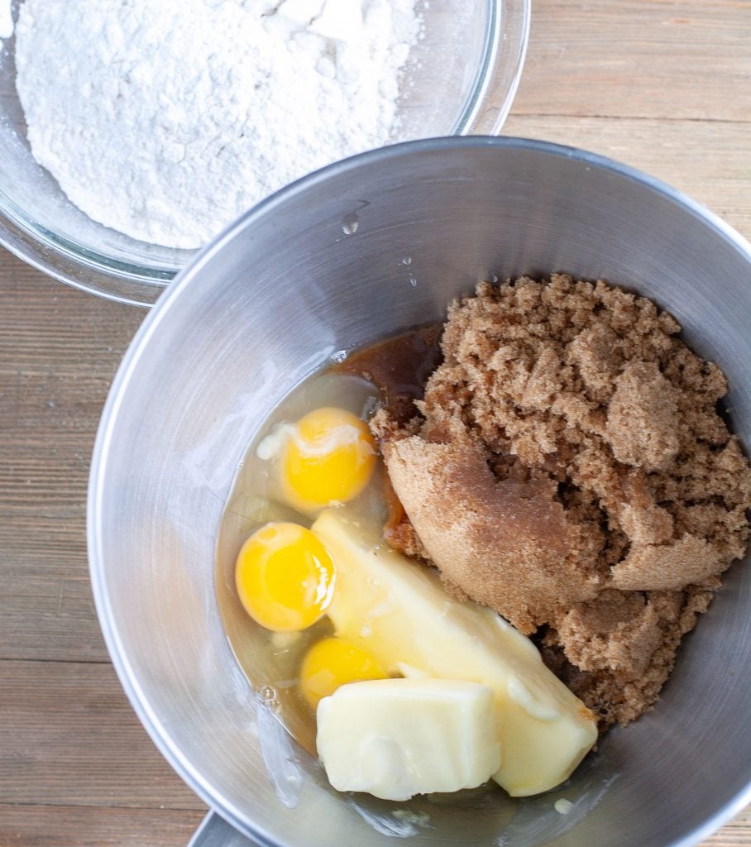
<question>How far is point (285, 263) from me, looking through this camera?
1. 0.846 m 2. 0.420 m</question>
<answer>2</answer>
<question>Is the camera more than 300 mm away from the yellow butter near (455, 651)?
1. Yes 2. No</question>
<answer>1</answer>
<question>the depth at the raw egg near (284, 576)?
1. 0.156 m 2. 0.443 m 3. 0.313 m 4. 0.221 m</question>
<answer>2</answer>
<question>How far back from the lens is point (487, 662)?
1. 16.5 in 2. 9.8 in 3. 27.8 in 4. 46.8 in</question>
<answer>1</answer>
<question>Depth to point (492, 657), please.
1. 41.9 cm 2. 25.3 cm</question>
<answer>1</answer>
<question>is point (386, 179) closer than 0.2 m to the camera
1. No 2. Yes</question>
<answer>1</answer>
